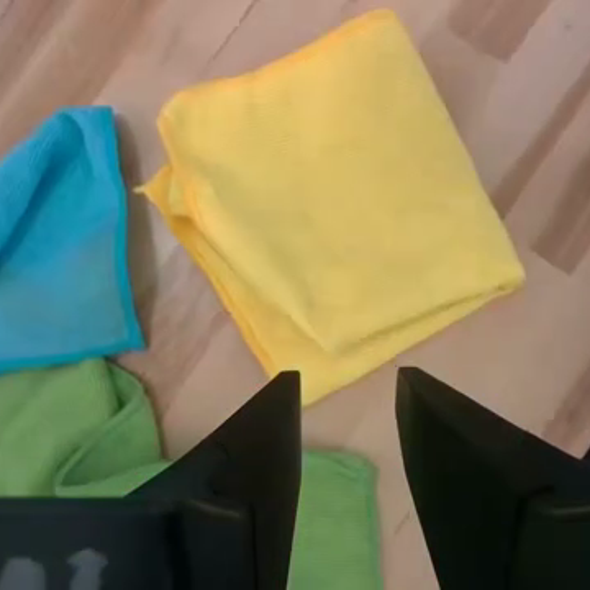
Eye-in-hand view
Test: the yellow fabric width greater than 60 mm? Return a boolean.
true
what is distance of the green towel to the camera
Tell me briefly.
The green towel sits about 263 mm away.
How far is it from the green towel located at (41, 431) over to the yellow fabric located at (315, 190)? Tell me briefly.
About 181 mm apart.
